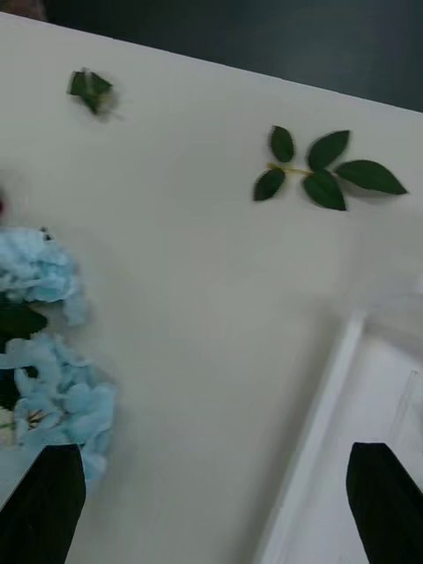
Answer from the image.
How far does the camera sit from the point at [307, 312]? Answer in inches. 14.3 inches
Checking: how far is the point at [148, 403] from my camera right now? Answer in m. 0.389 meters
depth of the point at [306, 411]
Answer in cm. 34.5 centimeters
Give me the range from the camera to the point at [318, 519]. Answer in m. 0.313 meters
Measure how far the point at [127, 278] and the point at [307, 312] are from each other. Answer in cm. 21.5 centimeters
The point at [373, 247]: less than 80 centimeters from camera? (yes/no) yes
